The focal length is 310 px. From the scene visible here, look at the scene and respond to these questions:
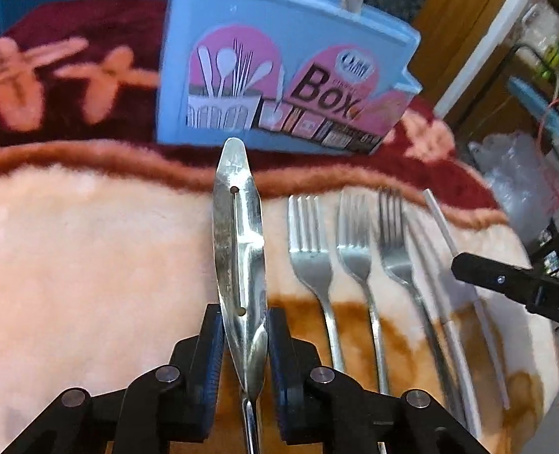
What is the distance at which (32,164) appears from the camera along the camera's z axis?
13.8 centimetres

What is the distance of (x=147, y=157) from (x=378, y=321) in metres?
0.16

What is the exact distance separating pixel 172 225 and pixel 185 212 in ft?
0.04

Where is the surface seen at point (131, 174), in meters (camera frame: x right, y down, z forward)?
(-0.082, -0.030, 0.159)

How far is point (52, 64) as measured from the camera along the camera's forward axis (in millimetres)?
191

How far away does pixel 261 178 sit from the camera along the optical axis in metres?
0.19

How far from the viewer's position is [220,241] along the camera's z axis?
0.12 m

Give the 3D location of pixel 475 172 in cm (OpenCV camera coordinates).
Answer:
(24.9, -6.9, 33.4)

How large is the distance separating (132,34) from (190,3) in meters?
0.20

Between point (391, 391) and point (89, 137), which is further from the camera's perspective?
point (89, 137)

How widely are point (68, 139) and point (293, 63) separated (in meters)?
0.15

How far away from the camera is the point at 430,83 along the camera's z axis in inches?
50.78

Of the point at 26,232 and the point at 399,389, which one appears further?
the point at 399,389

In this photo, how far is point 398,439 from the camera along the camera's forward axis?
0.06 m

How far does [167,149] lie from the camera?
182mm

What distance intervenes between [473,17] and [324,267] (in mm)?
1527

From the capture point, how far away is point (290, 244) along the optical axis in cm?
17.1

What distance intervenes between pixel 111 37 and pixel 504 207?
583mm

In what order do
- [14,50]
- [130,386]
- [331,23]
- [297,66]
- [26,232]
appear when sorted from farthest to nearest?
[14,50] > [297,66] > [331,23] > [26,232] > [130,386]

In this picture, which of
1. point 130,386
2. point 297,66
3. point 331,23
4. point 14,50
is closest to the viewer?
point 130,386

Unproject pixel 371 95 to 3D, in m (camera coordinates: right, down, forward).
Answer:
(0.065, -0.091, 0.196)

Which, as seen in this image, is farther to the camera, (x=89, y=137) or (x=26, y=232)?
(x=89, y=137)

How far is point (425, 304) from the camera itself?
184mm
